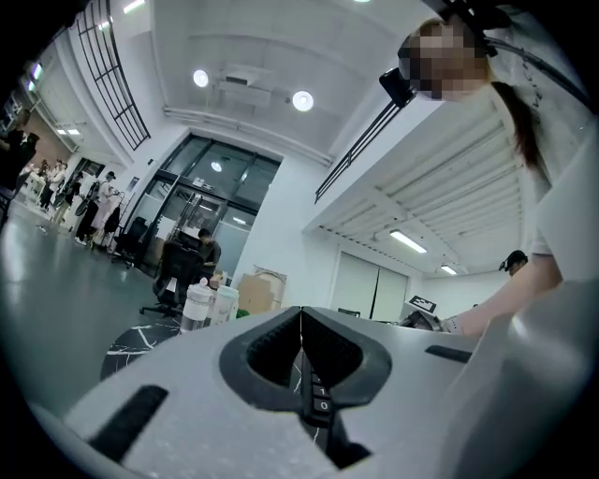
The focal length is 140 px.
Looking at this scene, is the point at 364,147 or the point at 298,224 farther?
the point at 298,224

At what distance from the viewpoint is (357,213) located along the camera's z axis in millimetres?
2740

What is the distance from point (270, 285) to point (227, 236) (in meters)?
1.607

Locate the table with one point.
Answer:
[130,344]

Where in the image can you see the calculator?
[318,398]

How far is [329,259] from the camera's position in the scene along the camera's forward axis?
3.617m

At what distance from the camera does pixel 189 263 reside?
1.338 m

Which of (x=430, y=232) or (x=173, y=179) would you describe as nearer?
(x=430, y=232)

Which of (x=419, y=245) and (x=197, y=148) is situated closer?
(x=419, y=245)

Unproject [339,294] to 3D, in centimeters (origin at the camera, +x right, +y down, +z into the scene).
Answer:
(106.5, 151.5, 363.1)

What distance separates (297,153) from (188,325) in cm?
462.4

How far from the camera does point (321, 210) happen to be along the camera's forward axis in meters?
2.629

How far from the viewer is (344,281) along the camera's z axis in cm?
376.3

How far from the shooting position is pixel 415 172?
57.69 inches

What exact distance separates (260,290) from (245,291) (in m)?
0.306

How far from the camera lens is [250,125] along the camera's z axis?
3.280 meters

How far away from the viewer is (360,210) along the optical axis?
8.536ft

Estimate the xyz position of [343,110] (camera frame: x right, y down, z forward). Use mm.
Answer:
(1077, -3153, 2689)

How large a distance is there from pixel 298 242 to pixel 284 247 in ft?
1.144
